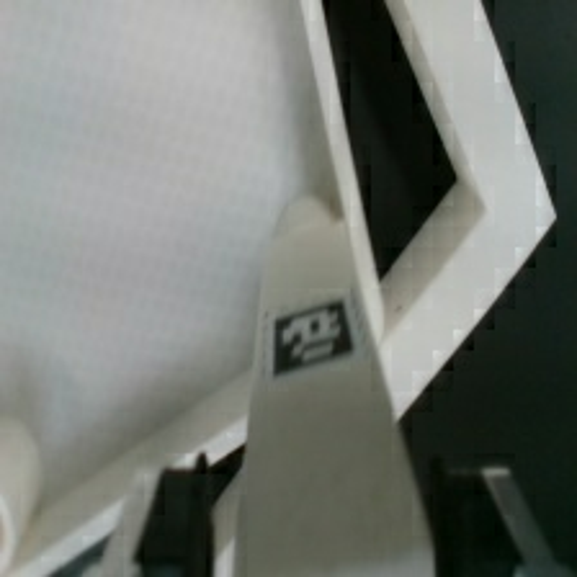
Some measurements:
Operator: Estimate, in the real 3D scene, the distance from the spot at pixel (37, 526) to the spot at pixel (470, 364). Give it in cm. Number only.
Robot: 21.8
Operator: How far does the camera sit from the spot at pixel (6, 94), in cm? Number only.
Robot: 16.8
Operator: Distance, the spot at pixel (230, 88) to the spot at pixel (163, 395), in cm? Number only.
Robot: 7.5
